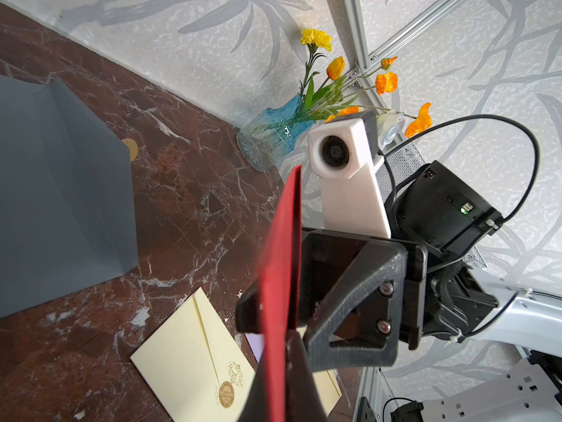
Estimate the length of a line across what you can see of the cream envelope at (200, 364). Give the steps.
True size ≈ 11.0 cm
Opposite edges: (156, 395), (235, 342)
Size in pixels = √((235 − 156)² + (395 − 342)²) = 95 px
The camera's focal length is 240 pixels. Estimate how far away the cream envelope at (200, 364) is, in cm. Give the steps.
Distance = focal length × true size / size in pixels = 240 × 11.0 / 95 = 27.8 cm
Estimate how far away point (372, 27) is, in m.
0.64
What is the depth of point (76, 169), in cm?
25.6
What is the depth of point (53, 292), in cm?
19.6
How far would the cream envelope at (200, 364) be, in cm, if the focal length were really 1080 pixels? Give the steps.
Distance = focal length × true size / size in pixels = 1080 × 11.0 / 95 = 125.1 cm
